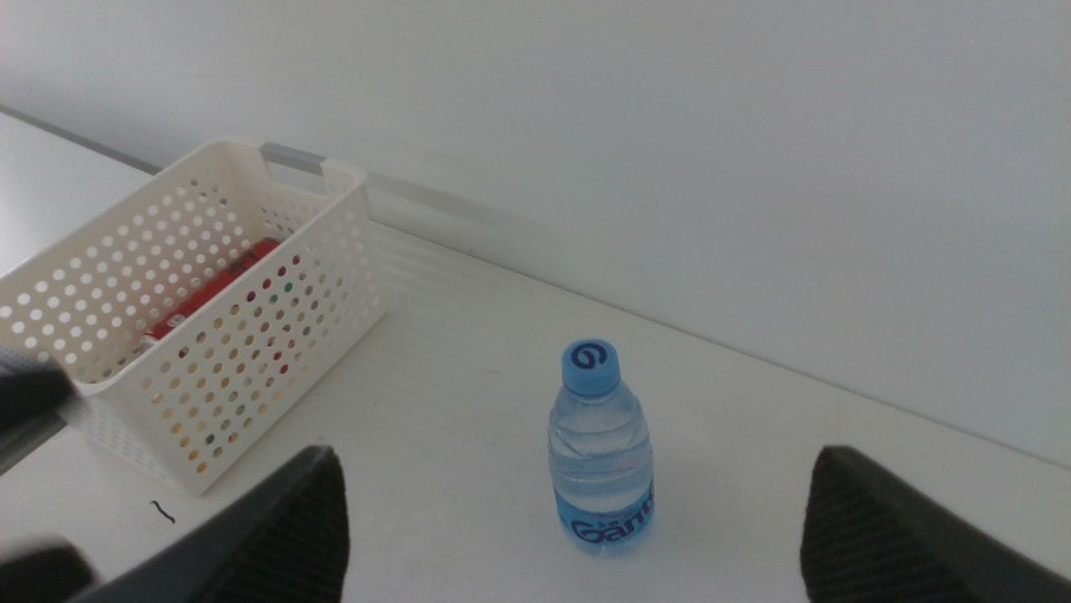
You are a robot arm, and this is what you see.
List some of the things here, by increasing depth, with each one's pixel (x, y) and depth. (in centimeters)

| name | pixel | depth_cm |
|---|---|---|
| blue water bottle | [599, 444] | 42.0 |
| white plastic basket | [181, 411] | 50.8 |
| red object | [265, 247] | 73.5 |

